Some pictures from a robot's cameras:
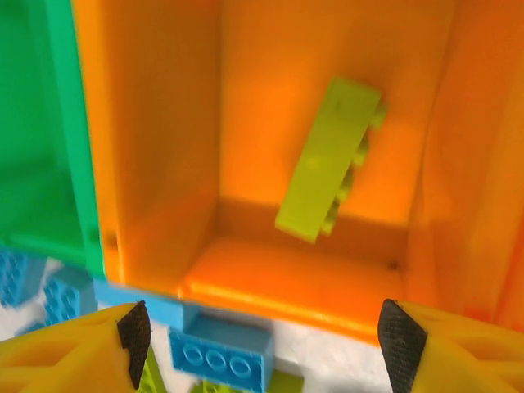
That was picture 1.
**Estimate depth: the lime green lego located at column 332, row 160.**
About 0.126 m

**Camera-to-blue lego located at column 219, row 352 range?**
About 0.194 m

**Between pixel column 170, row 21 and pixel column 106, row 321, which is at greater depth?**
Pixel column 170, row 21

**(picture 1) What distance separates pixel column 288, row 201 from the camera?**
About 0.136 m

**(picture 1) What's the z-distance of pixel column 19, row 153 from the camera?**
About 0.180 m

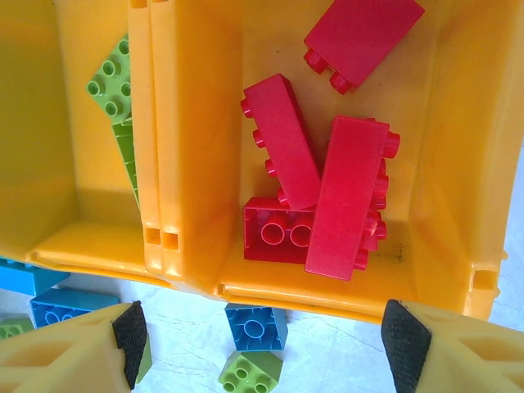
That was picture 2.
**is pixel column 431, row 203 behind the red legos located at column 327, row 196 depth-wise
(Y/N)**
Y

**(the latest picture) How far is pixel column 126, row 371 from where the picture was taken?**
About 0.081 m

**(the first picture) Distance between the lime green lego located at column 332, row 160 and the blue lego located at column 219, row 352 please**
About 0.139 m

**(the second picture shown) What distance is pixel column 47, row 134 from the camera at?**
About 0.201 m

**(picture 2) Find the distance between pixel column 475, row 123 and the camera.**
About 0.117 m

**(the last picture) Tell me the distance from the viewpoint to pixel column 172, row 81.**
About 0.114 m

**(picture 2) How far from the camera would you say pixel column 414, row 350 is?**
About 0.075 m

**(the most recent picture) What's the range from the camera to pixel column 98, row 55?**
About 0.199 m

